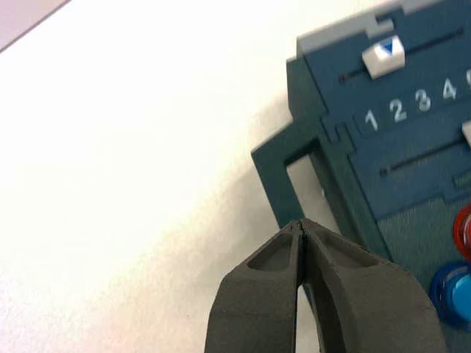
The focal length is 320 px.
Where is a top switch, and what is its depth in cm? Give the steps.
Pixel: (383, 56)
Edge pixels: (378, 42), (390, 71)
Apparent size = √((390 - 378)² + (71 - 42)²) = 31 px
Real size ≈ 1.6 cm
Distance from the camera = focal length × real size / apparent size = 320 × 1.6 / 31 = 16.5 cm
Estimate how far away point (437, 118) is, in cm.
16.8
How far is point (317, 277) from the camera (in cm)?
11.1
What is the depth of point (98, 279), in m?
0.251
